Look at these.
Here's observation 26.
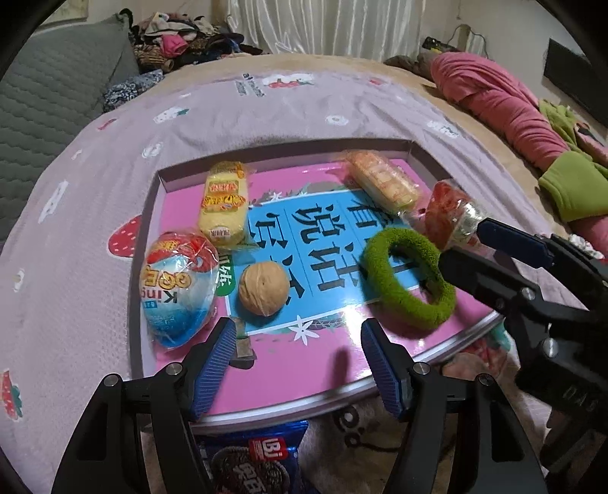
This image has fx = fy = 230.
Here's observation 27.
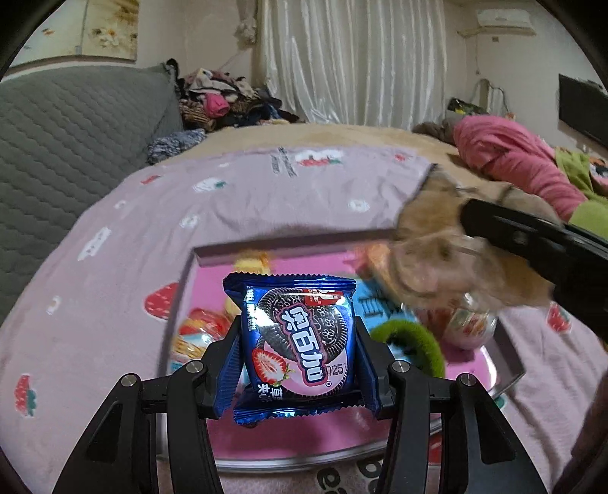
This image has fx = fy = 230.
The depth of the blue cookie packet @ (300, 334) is 9.5 cm.
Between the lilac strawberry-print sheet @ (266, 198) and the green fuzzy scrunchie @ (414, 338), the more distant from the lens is the lilac strawberry-print sheet.
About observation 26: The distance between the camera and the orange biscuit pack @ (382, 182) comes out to 19.9 cm.
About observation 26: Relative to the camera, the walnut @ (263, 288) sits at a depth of 13.8 cm.
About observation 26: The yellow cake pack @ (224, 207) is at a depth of 17.2 cm.
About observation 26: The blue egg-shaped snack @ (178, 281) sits 11.3 cm from the camera.
